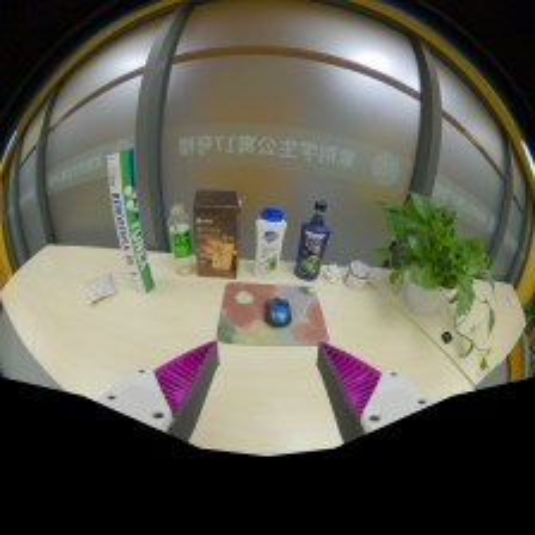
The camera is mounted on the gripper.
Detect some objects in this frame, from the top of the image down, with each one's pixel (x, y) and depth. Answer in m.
1. long green white box: [120, 165], 0.318 m
2. brown box: [218, 213], 0.495 m
3. white bottle: [177, 223], 0.514 m
4. white bottle: [271, 225], 0.532 m
5. dark blue pump bottle: [314, 235], 0.547 m
6. crumpled white object: [333, 273], 0.634 m
7. small white jar: [357, 275], 0.584 m
8. crumpled white object: [101, 287], 0.475 m
9. colorful mouse pad: [242, 304], 0.528 m
10. blue computer mouse: [278, 314], 0.467 m

